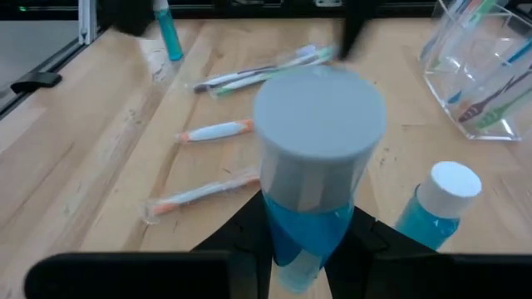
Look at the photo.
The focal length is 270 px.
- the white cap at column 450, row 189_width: 2.3 centimetres
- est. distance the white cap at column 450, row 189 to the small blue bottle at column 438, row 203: 1.1 centimetres
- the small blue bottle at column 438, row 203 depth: 13.3 centimetres
